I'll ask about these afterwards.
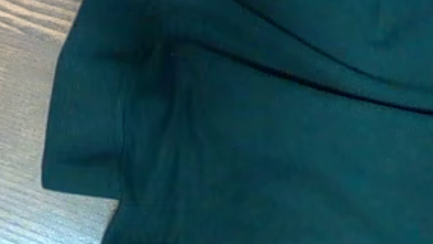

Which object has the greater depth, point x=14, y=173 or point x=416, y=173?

point x=416, y=173

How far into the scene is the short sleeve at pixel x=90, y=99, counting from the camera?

roughly 396 mm

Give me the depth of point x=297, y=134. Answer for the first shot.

roughly 426 mm

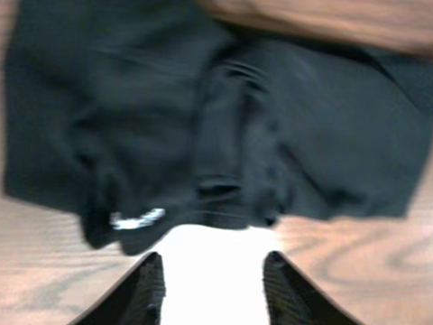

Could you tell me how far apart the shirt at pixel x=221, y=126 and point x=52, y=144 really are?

roughly 146 mm

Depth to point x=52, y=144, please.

roughly 247 mm

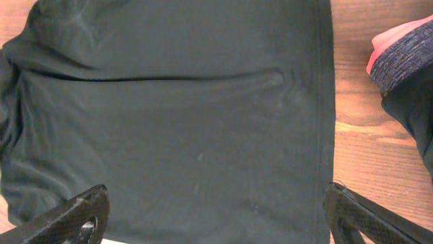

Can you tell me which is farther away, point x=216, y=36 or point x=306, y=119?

point x=216, y=36

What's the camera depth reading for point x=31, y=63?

roughly 420 mm

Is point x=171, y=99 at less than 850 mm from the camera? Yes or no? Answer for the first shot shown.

yes

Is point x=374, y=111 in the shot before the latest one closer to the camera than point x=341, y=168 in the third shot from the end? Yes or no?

yes

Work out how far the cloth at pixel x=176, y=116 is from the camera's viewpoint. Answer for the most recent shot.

roughly 323 mm

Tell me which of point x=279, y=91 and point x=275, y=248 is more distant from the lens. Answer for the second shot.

point x=275, y=248

